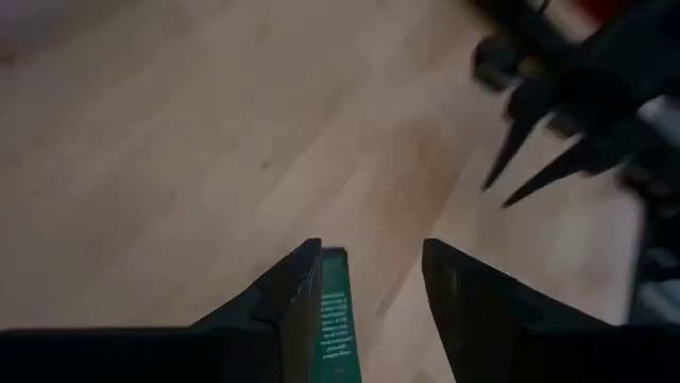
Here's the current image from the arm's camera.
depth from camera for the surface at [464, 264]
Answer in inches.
3.3 inches
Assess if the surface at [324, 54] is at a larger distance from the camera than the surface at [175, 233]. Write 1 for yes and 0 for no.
1
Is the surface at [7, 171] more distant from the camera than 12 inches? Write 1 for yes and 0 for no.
0
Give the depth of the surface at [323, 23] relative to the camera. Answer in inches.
13.1 inches
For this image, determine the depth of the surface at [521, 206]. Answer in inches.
14.3 inches
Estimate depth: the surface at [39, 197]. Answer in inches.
8.1 inches
